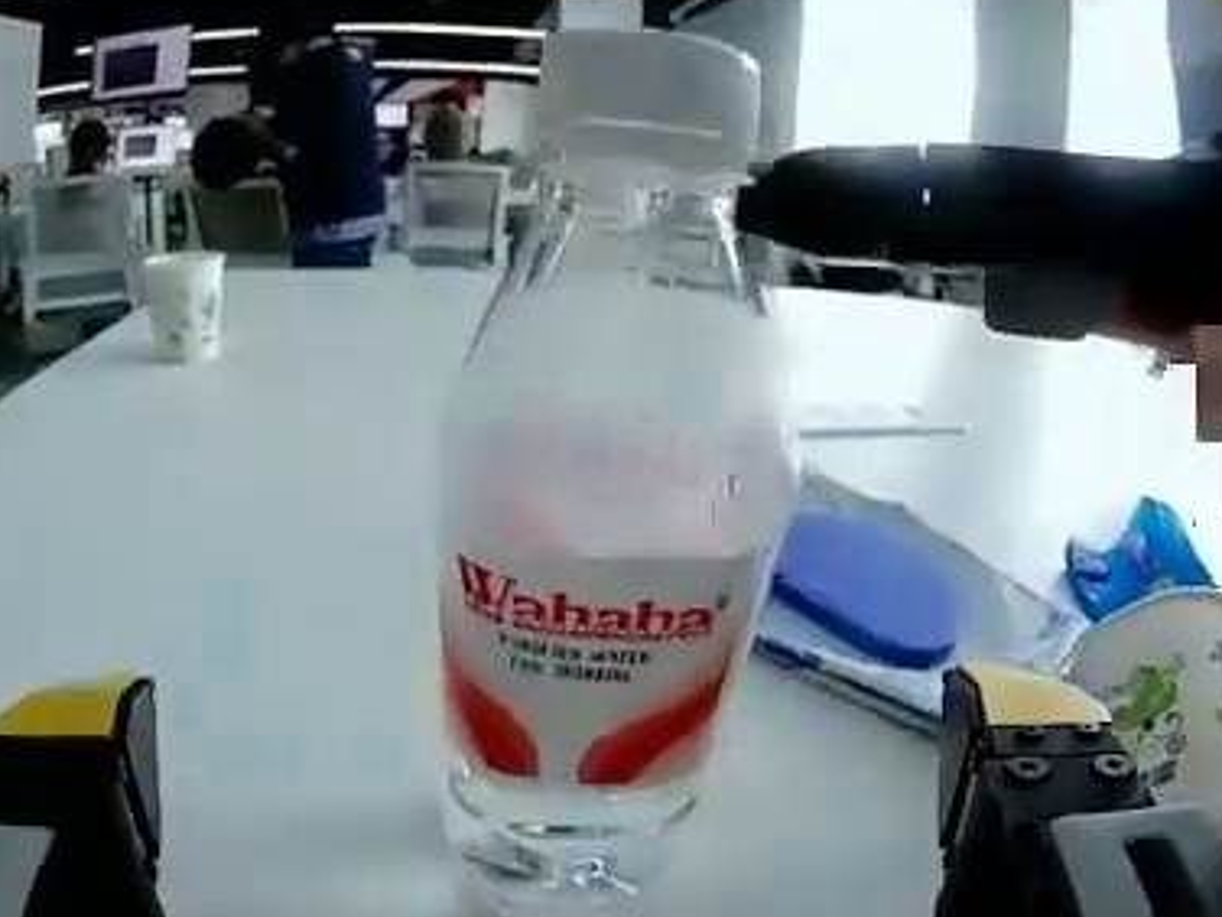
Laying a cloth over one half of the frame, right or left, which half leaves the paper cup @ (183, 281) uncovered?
right
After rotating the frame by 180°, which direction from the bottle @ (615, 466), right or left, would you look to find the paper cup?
right
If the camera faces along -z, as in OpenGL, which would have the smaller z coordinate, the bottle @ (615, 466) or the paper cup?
the paper cup
